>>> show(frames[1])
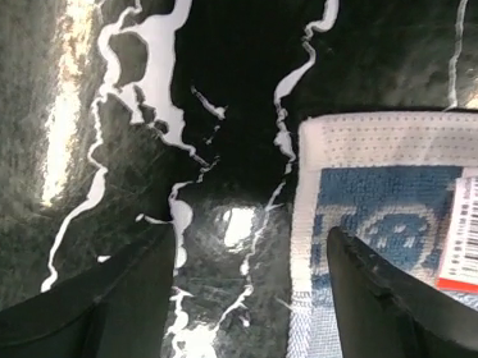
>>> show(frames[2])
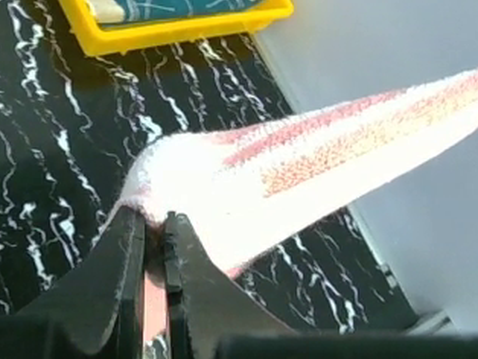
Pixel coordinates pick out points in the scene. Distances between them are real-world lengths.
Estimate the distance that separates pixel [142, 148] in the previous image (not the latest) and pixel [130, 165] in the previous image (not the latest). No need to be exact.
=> My estimate is 7 mm.
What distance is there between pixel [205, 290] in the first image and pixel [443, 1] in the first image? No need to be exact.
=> Close to 109 mm.
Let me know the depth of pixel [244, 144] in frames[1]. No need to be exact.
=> Close to 139 mm.
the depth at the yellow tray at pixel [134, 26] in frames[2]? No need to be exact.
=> The camera is 805 mm from the yellow tray at pixel [134, 26] in frames[2].
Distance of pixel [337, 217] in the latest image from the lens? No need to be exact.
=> 894 mm or so.
